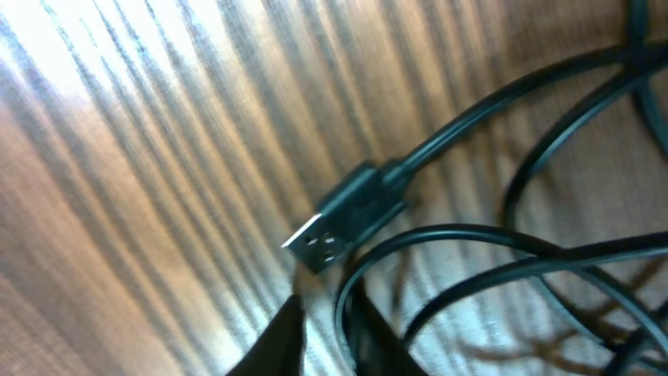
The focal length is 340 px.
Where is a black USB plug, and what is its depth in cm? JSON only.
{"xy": [362, 204], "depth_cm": 8.4}
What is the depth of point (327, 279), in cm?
9.3
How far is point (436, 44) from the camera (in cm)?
7.3
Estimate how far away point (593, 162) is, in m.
0.08
